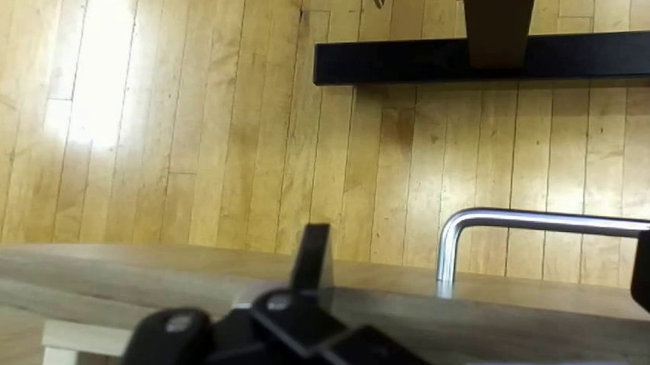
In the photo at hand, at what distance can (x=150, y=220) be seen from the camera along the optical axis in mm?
1055

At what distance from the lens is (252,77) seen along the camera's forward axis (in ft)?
3.386

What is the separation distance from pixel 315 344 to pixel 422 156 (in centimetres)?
85.4

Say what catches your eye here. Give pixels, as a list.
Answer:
- silver handle (571, 220)

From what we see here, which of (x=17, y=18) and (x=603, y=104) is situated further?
(x=17, y=18)

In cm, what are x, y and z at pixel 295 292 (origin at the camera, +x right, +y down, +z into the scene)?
(-0.6, 2.4, 12.1)

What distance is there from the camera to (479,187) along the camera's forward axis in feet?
2.957

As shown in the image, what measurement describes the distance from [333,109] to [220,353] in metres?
0.886

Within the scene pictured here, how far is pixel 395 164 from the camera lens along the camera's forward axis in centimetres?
94.3

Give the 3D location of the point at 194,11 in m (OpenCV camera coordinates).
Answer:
(-0.242, -0.319, 1.085)

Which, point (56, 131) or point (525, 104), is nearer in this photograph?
point (525, 104)

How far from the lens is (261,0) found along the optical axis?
3.449 feet

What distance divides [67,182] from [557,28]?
0.919 metres

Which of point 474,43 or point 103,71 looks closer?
point 474,43

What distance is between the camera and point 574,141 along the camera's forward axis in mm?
868

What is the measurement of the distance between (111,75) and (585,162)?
0.869 meters

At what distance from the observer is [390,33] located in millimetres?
970

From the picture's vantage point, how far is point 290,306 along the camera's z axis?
116 mm
